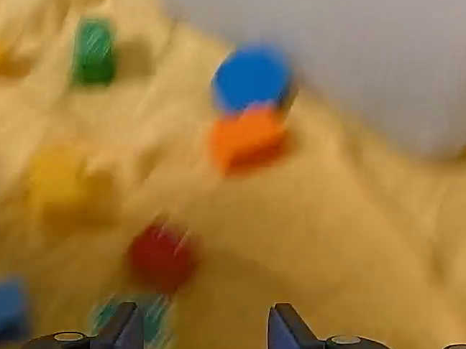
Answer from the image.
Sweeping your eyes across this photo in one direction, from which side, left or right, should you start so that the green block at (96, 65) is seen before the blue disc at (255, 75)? Left
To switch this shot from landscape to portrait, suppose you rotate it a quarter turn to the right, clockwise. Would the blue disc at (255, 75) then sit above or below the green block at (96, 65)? Below
